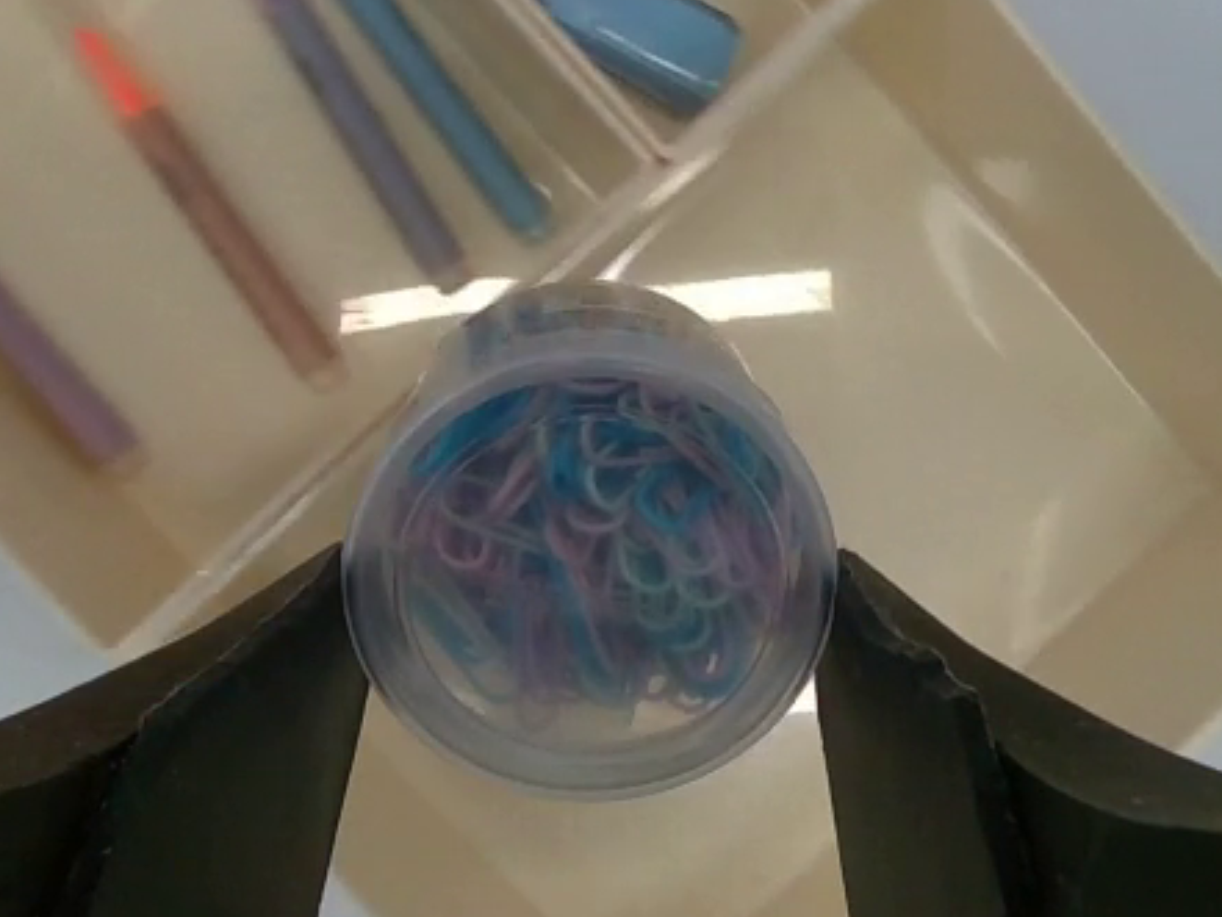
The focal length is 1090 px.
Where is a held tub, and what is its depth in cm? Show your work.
Position in the image: (586, 522)
Edges: (483, 769), (720, 343)
Span in the image = √((720 − 483)² + (769 − 343)²) = 487 px
True span ≈ 6.1 cm
Distance from the camera = focal length × true span ÷ span in the image = 1090 × 6.1 ÷ 487 = 13.7 cm
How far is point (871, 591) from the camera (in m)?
0.126
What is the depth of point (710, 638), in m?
0.138
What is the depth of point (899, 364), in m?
0.292
